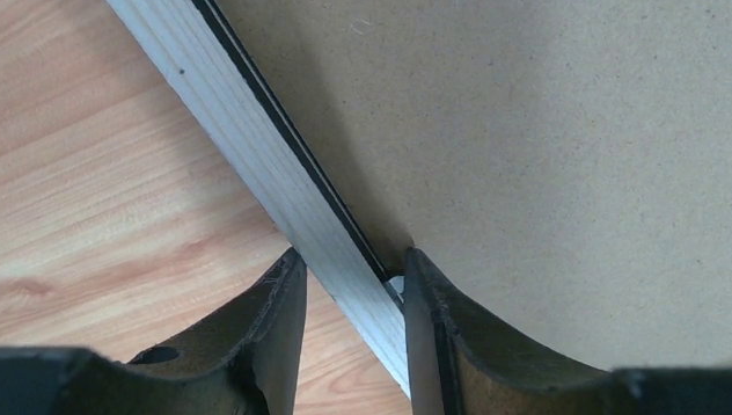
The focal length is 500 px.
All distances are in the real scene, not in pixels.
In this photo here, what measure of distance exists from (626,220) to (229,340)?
0.124 meters

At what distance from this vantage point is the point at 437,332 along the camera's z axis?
0.292ft

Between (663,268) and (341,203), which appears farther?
(663,268)

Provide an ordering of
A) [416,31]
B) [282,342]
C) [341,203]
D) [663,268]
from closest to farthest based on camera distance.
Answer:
[282,342] → [416,31] → [341,203] → [663,268]

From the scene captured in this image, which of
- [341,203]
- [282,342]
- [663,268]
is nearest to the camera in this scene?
[282,342]

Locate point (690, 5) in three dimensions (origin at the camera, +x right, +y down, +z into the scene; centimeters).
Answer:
(7.6, -4.7, 11.6)

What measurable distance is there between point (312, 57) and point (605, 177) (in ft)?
0.290

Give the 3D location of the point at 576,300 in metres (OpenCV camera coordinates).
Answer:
(0.070, 0.031, 0.169)

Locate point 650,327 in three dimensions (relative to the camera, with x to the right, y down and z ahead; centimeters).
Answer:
(10.1, 4.3, 17.8)

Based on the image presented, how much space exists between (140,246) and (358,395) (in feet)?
0.348

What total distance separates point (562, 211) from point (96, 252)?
143mm

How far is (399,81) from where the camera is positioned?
4.83 inches

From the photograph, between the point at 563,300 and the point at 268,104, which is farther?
the point at 563,300

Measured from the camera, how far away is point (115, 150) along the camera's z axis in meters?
0.136

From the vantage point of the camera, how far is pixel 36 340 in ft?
0.572

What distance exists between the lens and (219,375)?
0.060 metres

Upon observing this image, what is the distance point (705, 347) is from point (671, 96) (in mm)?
110

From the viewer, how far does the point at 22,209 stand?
5.67 inches

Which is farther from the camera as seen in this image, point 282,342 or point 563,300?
point 563,300

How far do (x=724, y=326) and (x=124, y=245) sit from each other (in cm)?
20.8

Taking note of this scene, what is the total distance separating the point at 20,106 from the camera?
0.127 meters

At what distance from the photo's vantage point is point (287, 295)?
0.351 ft

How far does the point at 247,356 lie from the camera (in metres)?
0.073
